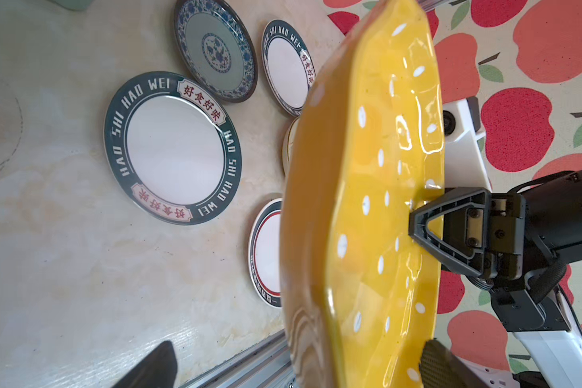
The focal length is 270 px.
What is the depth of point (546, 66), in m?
0.602
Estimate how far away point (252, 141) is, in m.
0.465
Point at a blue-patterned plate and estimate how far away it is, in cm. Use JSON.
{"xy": [214, 42], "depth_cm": 41.1}
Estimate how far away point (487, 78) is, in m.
0.665
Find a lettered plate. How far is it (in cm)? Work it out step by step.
Position in the image: (172, 143)
Endpoints: (126, 194), (218, 102)
Apparent size = sqrt((218 - 126)**2 + (194 - 102)**2) = 130 px
Physical size ~ 17.4 cm
Distance = focal length * physical size / apparent size = 270 * 17.4 / 130 = 36.1 cm
